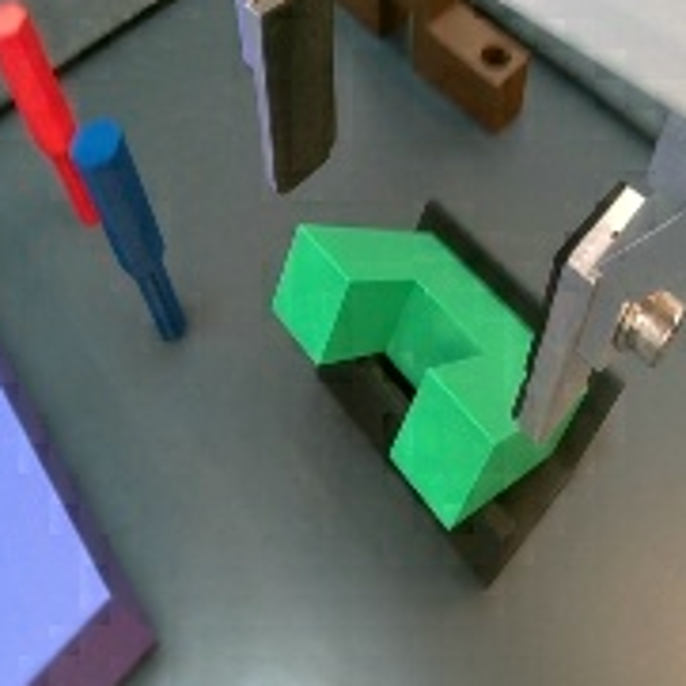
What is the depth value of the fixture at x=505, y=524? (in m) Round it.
0.22 m
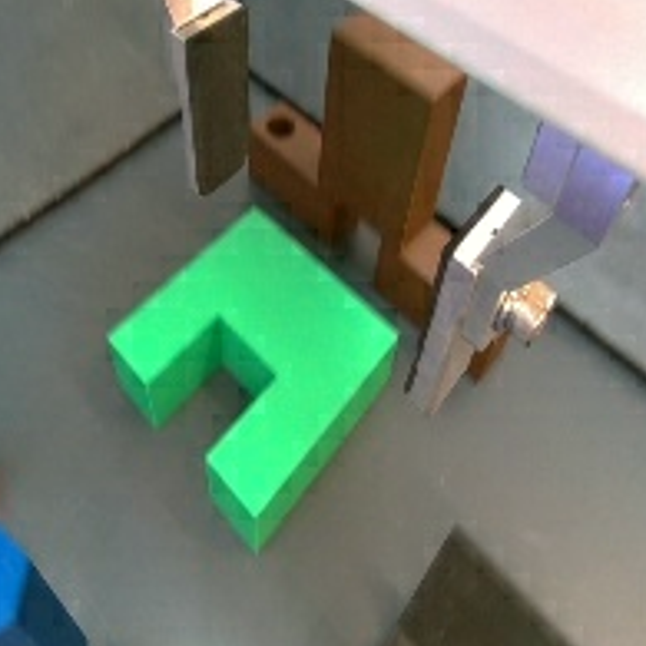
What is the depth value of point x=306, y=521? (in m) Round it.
0.24 m
